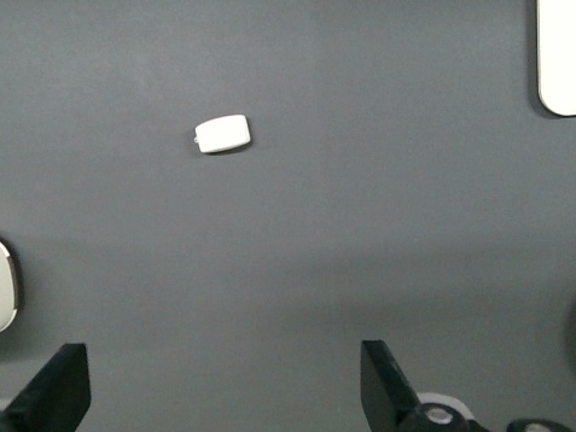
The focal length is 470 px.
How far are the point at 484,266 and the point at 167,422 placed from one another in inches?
18.43

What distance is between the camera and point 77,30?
54.0 centimetres

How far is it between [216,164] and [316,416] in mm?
363

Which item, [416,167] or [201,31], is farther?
[416,167]

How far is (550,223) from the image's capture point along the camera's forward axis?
2.013 ft

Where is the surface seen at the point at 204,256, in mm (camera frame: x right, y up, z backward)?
(-107, -51, -597)

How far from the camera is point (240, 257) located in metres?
0.599

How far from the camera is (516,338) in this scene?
0.638 meters

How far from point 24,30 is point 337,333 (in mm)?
546

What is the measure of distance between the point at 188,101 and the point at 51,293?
30.8 centimetres

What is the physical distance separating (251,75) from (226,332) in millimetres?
330

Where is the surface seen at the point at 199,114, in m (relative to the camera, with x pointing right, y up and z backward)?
(-0.109, 0.126, -0.566)

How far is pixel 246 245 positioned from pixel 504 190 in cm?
33.0

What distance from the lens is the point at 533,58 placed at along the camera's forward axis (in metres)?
0.576

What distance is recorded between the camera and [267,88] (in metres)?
0.565

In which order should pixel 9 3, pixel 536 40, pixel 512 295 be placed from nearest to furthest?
pixel 9 3, pixel 536 40, pixel 512 295

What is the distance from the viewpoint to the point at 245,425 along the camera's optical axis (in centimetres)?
63.9

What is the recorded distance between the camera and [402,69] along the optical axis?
1.869 ft

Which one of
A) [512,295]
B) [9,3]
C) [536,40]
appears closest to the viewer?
[9,3]

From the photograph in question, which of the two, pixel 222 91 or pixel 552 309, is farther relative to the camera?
pixel 552 309

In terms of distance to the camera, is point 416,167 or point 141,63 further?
point 416,167

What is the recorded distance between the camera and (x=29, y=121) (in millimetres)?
555

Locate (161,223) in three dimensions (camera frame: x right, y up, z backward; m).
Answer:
(-0.161, -0.010, -0.586)
